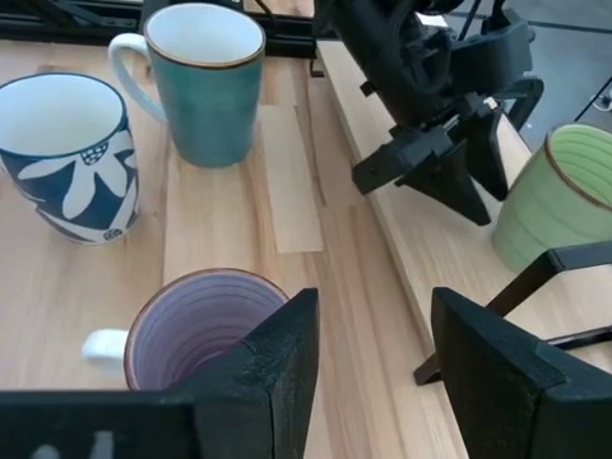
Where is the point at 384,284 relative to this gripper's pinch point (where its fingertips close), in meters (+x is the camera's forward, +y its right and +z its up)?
(0.252, 0.050, -0.030)

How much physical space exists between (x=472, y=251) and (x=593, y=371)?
292mm

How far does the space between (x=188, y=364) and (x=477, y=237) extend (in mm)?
249

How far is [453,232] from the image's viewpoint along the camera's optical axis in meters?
0.346

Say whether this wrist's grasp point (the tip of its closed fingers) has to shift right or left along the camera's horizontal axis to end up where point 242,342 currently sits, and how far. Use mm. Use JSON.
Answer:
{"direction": "left", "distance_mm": 31}

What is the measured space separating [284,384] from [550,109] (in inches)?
100.60

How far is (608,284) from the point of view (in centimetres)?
33.2

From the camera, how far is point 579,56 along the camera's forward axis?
255.9 centimetres

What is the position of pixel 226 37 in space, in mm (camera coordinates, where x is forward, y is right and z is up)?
(350, -65, 160)

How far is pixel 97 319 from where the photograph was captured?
31.3 centimetres

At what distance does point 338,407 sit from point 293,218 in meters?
0.172

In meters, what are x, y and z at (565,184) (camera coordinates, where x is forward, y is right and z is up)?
(0.252, 0.168, 0.029)

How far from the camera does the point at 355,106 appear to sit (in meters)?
0.432

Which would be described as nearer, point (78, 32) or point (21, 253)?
point (21, 253)

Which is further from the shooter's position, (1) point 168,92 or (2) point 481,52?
(1) point 168,92

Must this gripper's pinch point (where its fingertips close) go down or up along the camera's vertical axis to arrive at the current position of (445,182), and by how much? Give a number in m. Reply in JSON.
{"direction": "up", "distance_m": 0.056}

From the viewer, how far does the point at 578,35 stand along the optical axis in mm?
2757

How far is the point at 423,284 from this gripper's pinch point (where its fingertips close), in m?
0.217

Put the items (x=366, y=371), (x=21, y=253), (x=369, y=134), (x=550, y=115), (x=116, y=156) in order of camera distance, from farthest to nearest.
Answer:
1. (x=550, y=115)
2. (x=369, y=134)
3. (x=21, y=253)
4. (x=366, y=371)
5. (x=116, y=156)

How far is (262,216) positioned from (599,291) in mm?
303

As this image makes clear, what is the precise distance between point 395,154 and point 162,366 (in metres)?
0.186

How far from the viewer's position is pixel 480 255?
33.5cm

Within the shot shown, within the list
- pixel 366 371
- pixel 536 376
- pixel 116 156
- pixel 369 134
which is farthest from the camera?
pixel 369 134

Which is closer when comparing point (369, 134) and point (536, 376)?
point (536, 376)

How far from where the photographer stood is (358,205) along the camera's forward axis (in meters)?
0.412

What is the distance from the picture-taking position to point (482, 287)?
0.316 meters

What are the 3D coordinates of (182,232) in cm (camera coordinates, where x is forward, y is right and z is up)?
(36.6, -10.5, -0.3)
